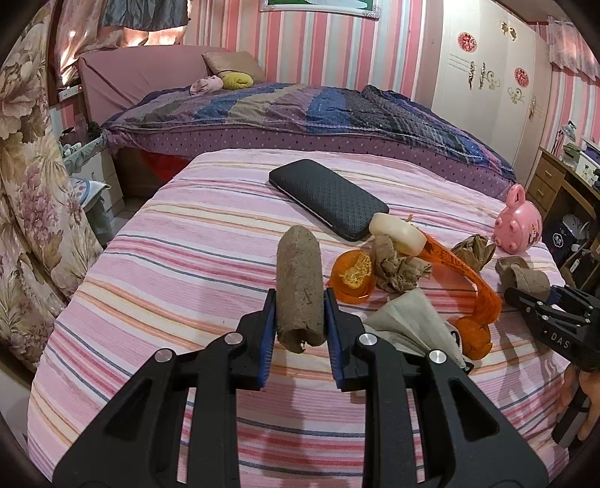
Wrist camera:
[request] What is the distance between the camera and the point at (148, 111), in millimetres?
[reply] About 863 millimetres
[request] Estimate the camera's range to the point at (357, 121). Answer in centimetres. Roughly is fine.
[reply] About 75 centimetres
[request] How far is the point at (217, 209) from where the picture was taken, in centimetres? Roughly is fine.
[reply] About 26 centimetres
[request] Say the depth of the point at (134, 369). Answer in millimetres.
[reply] About 115 millimetres
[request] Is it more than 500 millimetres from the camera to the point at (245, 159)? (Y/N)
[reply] N
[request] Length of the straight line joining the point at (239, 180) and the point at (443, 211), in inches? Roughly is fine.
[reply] About 12 inches
